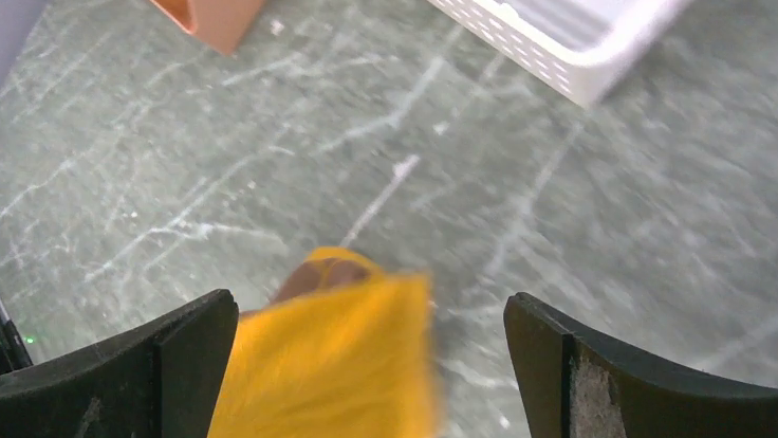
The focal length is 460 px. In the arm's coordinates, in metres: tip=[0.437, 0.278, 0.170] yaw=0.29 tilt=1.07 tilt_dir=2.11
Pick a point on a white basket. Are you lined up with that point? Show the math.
White basket: at (574, 34)
Spot straight below the gripper: (481, 305)
Error right in the image ≈ 0.066 m
Error up in the image ≈ 0.164 m
Image right, in the arm's axes = (cos(yaw), sin(yaw)) = (cos(0.29), sin(0.29)) = (0.958, 0.286)
Image up, in the arm's axes = (-sin(yaw), cos(yaw)) = (-0.286, 0.958)
Move = error right × image right + error up × image up = 0.066 × (0.958, 0.286) + 0.164 × (-0.286, 0.958) = (0.016, 0.176) m
New position = tip + move = (0.437, 0.278) + (0.016, 0.176) = (0.453, 0.454) m
Distance to move = √(0.016² + 0.176²) = 0.177 m
Lined up (within 0.02 m)? 0.177 ≥ 0.02, so no
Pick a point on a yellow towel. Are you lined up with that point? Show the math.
Yellow towel: at (328, 409)
Spot straight below the gripper: (481, 305)
Error right in the image ≈ -0.074 m
Error up in the image ≈ -0.058 m
Image right, in the arm's axes = (cos(yaw), sin(yaw)) = (cos(0.29), sin(0.29)) = (0.958, 0.286)
Image up, in the arm's axes = (-sin(yaw), cos(yaw)) = (-0.286, 0.958)
Move = error right × image right + error up × image up = -0.074 × (0.958, 0.286) + (-0.058) × (-0.286, 0.958) = (-0.054, -0.077) m
New position = tip + move = (0.437, 0.278) + (-0.054, -0.077) = (0.383, 0.201) m
Distance to move = √((-0.054)² + (-0.077)²) = 0.094 m
Lined up (within 0.02 m)? 0.094 ≥ 0.02, so no
